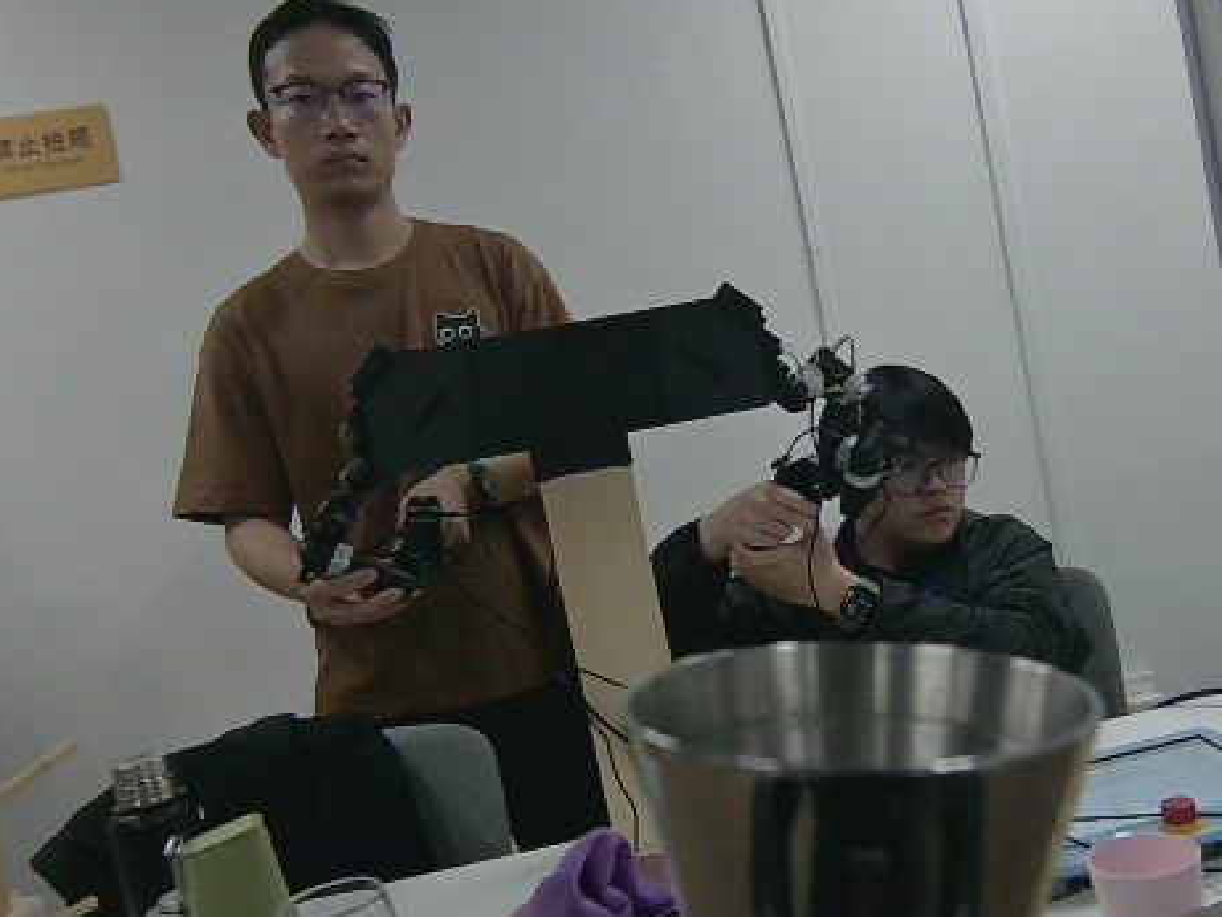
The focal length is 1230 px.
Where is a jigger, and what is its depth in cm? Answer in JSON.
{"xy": [857, 799], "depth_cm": 17.3}
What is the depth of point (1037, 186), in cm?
269.7
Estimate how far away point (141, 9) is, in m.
2.41
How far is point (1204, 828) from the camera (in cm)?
98.2
